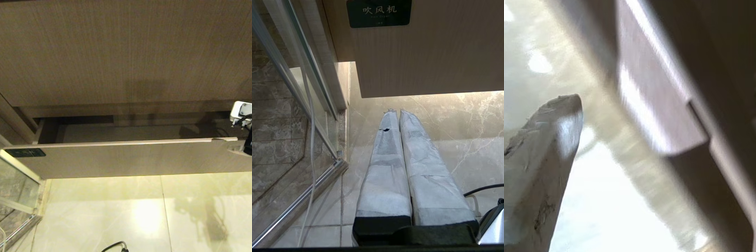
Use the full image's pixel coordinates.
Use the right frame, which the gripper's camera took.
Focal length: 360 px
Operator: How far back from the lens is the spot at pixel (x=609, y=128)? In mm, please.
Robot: 575 mm
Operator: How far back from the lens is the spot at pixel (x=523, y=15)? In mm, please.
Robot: 515 mm
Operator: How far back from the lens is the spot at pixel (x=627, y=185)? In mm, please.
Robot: 603 mm
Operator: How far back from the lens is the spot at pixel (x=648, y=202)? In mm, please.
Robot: 617 mm
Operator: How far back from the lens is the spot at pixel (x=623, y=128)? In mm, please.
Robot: 583 mm
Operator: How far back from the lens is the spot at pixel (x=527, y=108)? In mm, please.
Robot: 546 mm
